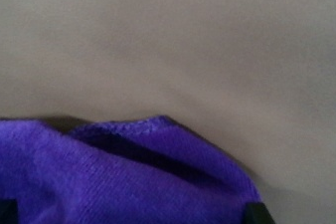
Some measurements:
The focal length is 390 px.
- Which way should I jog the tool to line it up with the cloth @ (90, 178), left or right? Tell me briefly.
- Left for the cloth @ (90, 178).
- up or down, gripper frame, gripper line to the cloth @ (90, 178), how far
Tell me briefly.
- About 2.3 cm up.
